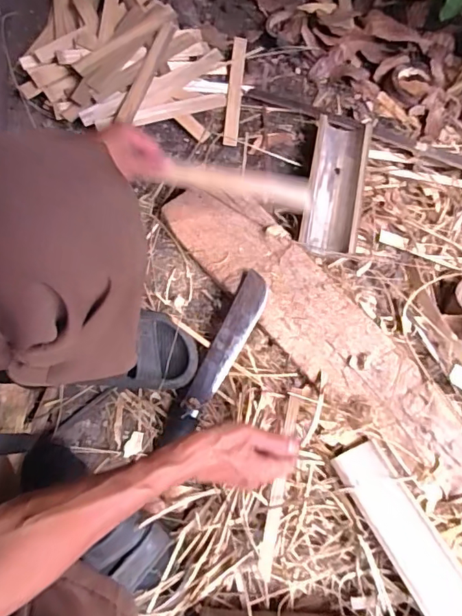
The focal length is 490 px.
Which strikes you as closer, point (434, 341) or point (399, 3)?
point (434, 341)

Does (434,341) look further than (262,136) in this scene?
No

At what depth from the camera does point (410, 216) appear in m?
0.78

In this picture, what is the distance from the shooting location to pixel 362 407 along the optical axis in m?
0.65

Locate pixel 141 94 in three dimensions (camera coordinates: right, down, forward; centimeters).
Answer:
(-14.9, -35.7, 78.2)

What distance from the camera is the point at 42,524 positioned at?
0.39 metres

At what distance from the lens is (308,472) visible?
648 mm

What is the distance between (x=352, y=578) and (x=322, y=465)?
0.13m

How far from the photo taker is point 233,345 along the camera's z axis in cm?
68.7

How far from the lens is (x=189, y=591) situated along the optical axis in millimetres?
628

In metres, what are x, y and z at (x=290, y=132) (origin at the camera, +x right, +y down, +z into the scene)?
(0.096, -0.293, 0.810)

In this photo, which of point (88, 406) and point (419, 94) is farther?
point (419, 94)

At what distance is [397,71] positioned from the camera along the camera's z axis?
2.854ft

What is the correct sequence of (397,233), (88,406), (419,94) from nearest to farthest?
(88,406)
(397,233)
(419,94)

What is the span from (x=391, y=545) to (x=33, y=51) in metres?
0.88

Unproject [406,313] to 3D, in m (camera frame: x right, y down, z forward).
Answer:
(0.248, 0.005, 0.742)

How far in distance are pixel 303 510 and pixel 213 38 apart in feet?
2.62

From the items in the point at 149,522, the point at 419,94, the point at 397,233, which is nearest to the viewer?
the point at 149,522

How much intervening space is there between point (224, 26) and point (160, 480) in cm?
82.8

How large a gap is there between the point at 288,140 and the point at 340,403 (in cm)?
42.4

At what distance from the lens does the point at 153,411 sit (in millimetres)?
701

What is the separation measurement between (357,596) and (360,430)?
7.50 inches

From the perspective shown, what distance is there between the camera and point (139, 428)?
27.51 inches
